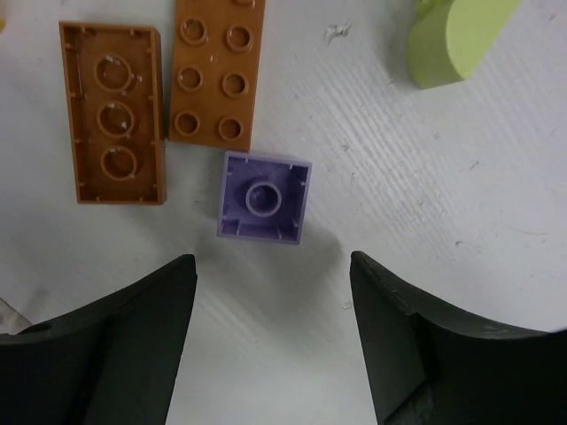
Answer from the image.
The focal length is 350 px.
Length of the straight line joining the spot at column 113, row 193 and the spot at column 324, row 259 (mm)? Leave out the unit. 93
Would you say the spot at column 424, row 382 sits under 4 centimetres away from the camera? no
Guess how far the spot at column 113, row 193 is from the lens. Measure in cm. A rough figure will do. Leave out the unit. 13
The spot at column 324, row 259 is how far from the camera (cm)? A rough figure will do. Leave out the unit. 16
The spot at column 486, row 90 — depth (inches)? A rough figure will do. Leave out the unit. 6
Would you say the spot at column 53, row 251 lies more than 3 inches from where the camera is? yes
